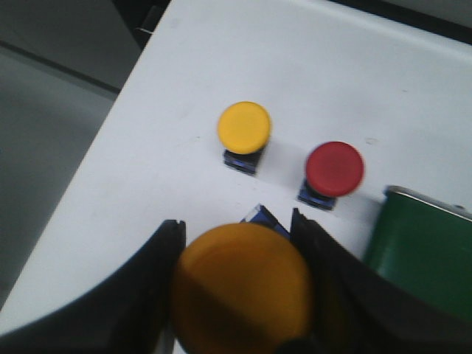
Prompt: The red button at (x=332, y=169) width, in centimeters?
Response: 3.7 cm.

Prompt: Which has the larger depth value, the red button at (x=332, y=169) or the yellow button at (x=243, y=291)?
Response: The red button.

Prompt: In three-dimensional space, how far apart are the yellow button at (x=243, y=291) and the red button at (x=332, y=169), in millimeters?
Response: 157 mm.

